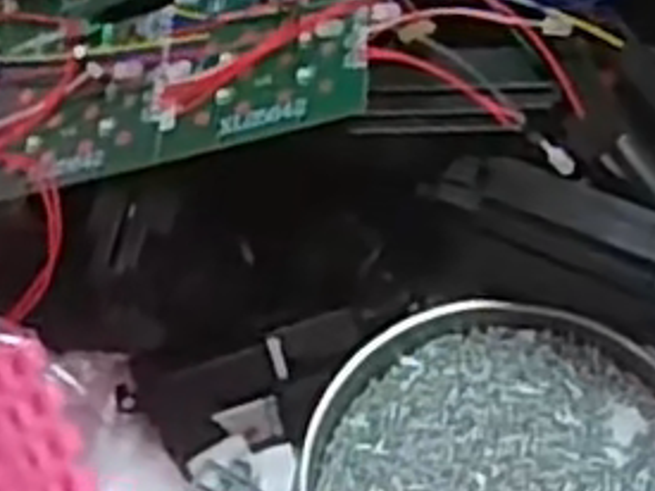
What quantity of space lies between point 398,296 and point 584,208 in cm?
7.7

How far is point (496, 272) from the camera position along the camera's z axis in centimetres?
48.4

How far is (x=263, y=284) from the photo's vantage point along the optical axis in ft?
1.64

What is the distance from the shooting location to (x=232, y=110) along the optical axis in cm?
44.2

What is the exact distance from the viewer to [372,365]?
0.48 meters

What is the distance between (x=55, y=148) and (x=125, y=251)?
55 mm

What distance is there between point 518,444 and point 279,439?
0.08 meters

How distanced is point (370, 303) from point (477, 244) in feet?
0.14

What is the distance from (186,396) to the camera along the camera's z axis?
0.47 m

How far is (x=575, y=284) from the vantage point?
0.47 m

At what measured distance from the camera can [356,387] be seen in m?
0.48

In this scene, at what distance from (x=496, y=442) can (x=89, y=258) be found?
0.14m

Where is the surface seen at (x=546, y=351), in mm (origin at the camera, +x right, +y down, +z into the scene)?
(75, 36, 481)

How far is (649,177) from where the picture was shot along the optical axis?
458 millimetres

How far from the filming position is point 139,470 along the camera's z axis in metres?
0.48

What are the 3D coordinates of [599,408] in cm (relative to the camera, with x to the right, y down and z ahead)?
(9.1, 5.4, 47.1)

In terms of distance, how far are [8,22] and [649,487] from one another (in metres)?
0.28

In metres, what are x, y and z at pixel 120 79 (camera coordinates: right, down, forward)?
(-0.071, -0.056, 0.469)
